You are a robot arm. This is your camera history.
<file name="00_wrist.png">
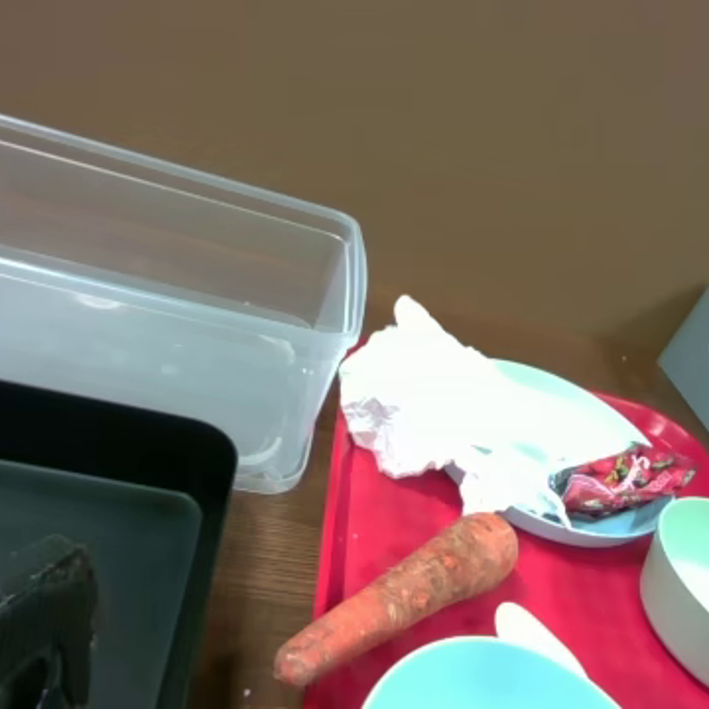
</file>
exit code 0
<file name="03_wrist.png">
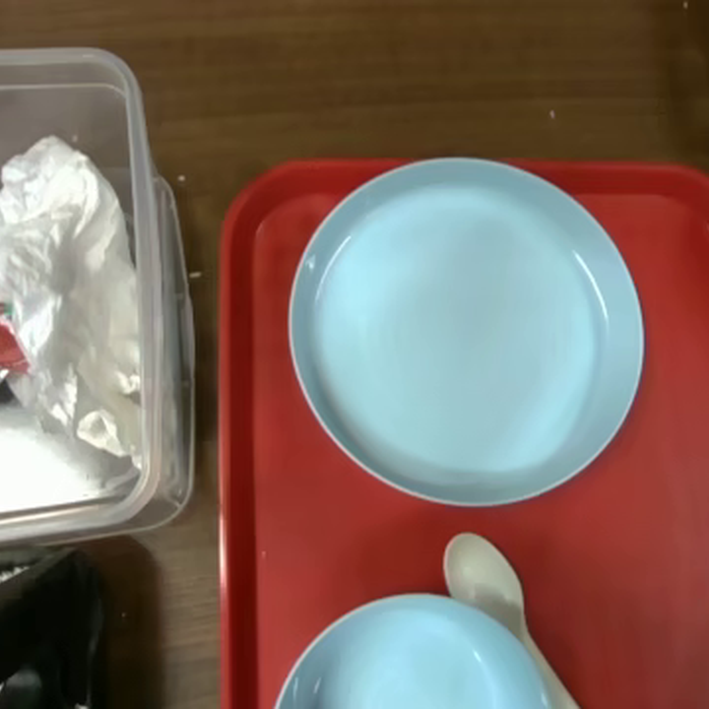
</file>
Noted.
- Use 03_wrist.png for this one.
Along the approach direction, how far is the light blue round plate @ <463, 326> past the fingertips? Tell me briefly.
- Close to 24.8cm.
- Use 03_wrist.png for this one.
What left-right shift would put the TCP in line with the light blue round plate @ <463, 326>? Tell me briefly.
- Probably 2.7cm right.
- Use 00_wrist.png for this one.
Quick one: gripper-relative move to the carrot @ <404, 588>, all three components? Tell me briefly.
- Estimate: 0.4cm left, 13.8cm down and 13.2cm forward.
